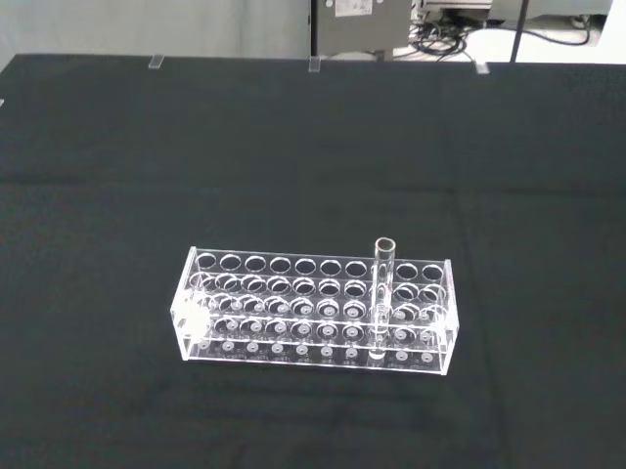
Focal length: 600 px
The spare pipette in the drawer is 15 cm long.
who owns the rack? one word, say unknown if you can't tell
Unknown
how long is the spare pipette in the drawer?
The spare pipette is 15 cm long.
Between the spot at pixel (313, 144) and the test tube @ (385, 292), which is at greater depth?
spot at pixel (313, 144)
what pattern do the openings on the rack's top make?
rows of round holes
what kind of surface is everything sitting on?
a black cloth-like covering
